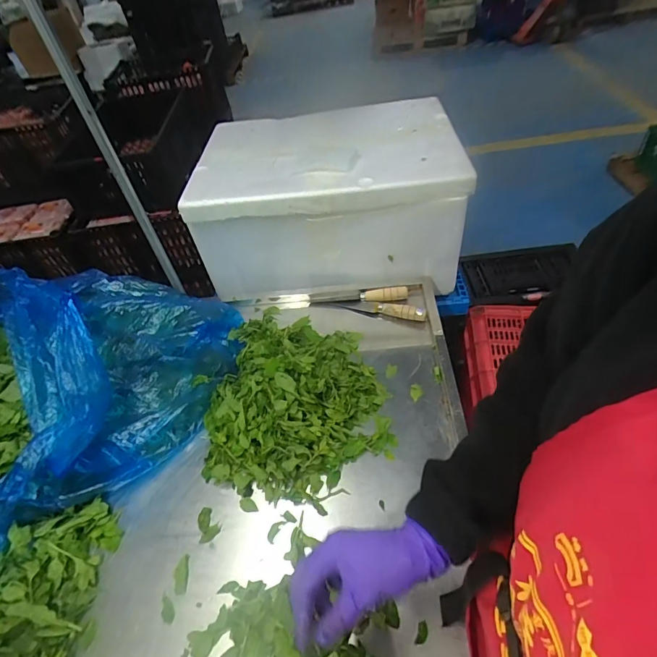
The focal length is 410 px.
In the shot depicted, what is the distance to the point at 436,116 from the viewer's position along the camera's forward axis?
0.87 metres

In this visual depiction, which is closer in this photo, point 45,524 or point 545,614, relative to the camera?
point 545,614

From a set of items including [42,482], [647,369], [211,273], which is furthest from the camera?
[211,273]

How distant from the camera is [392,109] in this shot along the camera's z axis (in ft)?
2.97

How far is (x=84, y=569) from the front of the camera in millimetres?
553

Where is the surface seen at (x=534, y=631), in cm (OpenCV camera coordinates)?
(13.8, 20.3, 27.4)

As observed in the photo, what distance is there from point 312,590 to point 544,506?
0.695 feet

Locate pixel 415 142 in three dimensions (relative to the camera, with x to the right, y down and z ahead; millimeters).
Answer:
(160, -340, 749)

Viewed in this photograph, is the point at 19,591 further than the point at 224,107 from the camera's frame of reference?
No

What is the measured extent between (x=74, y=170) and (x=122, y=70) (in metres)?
0.49

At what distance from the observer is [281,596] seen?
0.50 metres

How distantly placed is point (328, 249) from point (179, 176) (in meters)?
0.90

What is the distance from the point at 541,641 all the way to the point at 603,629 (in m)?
0.08

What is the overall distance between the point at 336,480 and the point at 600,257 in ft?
1.50

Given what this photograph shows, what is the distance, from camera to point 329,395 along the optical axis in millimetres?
659

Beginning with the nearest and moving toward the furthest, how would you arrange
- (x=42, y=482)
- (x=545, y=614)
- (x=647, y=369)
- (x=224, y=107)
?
(x=647, y=369) → (x=545, y=614) → (x=42, y=482) → (x=224, y=107)

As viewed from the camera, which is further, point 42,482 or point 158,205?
point 158,205

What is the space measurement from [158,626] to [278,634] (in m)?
0.16

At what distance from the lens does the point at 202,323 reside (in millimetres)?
741

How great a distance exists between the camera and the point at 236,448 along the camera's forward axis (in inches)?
24.30

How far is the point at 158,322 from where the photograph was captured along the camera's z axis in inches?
29.25

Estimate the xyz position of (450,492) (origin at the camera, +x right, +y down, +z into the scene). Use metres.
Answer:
(0.111, 0.149, 0.371)

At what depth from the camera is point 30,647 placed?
0.47m
